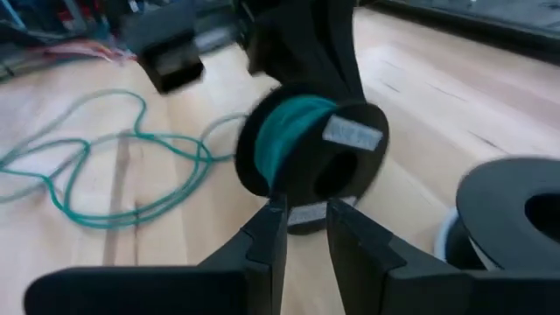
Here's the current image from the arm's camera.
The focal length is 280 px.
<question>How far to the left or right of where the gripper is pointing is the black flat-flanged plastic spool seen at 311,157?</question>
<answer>right 0.2 cm</answer>
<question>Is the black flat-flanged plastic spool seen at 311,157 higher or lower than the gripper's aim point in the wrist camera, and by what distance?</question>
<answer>up 1.5 cm</answer>
